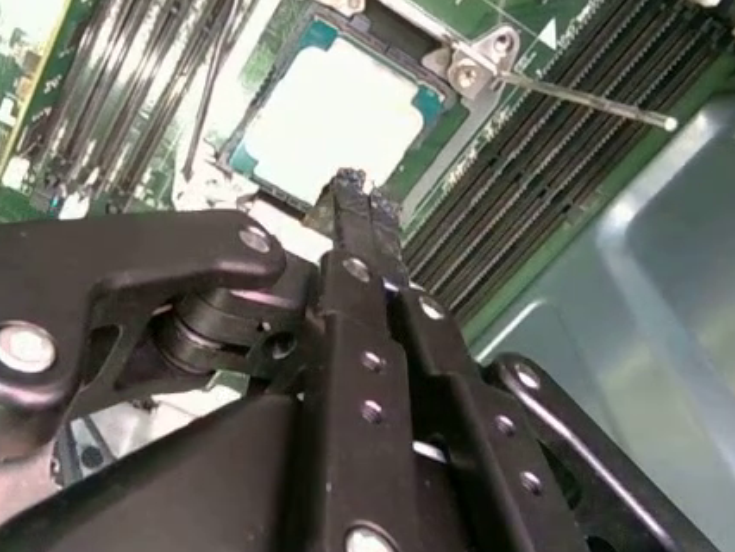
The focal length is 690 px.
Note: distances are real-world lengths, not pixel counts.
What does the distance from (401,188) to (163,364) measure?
0.13m

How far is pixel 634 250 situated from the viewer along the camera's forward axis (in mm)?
219

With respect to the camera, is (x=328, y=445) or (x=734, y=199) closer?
(x=328, y=445)

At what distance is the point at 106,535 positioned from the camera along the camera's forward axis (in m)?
0.06

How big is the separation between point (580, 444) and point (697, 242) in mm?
111

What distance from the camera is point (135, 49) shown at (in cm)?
19.2

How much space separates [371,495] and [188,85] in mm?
162

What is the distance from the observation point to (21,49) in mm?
193

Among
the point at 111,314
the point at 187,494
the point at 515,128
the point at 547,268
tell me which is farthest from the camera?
the point at 547,268

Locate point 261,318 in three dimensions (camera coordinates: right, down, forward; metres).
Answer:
(-0.017, 0.007, 0.109)

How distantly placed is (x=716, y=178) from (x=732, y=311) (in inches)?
1.84

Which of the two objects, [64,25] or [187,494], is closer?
[187,494]

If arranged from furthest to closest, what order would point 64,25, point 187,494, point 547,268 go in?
point 547,268 → point 64,25 → point 187,494

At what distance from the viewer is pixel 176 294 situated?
98mm

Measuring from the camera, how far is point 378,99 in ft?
0.66

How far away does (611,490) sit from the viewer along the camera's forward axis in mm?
106

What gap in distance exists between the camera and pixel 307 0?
189 millimetres

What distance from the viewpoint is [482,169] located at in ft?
0.72

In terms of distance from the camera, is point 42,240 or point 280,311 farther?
point 280,311

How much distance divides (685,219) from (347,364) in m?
0.15

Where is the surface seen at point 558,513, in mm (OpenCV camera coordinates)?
(22, 28, 84)

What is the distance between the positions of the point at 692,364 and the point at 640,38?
0.09m

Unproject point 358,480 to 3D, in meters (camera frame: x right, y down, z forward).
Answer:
(-0.001, 0.021, 0.070)
